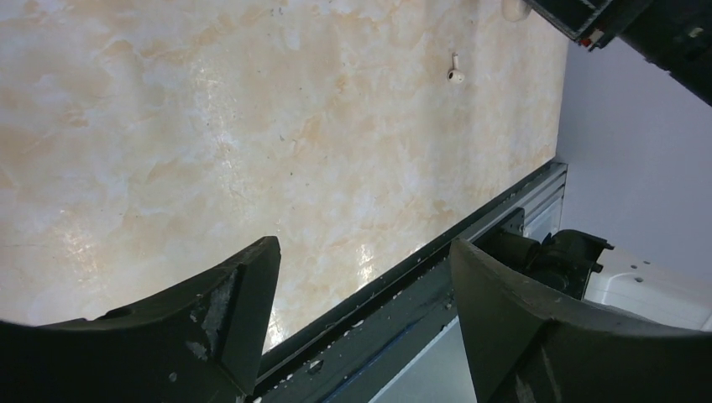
**Question:** camera to the surface at (95, 75) distance pls
[m] A rough figure will do.
**Answer:** 0.19 metres

**Question:** camera to the surface at (82, 172) distance pls
[m] A rough figure will do.
**Answer:** 0.20 metres

**Question:** camera to the surface at (255, 184) distance pls
[m] A rough figure will do.
**Answer:** 0.27 metres

**Question:** camera to the surface at (537, 131) distance pls
[m] A rough figure will do.
**Answer:** 0.61 metres

**Question:** camera to the surface at (607, 188) distance pls
[m] A rough figure will do.
**Answer:** 0.71 metres

**Question:** camera to the surface at (359, 300) distance pls
[m] A rough figure will do.
**Answer:** 0.39 metres

**Question:** What's the z-distance of the surface at (385, 70) from the camera? [m] A rough figure will do.
**Answer:** 0.34 metres

